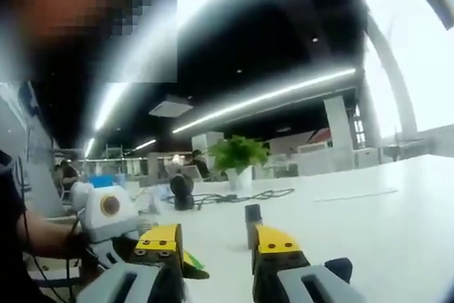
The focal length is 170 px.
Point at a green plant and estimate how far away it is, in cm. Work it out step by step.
Pixel: (236, 153)
Opposite edges: (232, 137), (245, 169)
Apparent size = √((245 − 232)² + (169 − 137)²) = 35 px
Actual size ≈ 19.2 cm
Depth = focal length × actual size / apparent size = 170 × 19.2 / 35 = 93.3 cm
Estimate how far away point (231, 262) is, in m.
0.221
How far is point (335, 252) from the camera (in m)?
0.175
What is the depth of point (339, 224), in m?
0.259
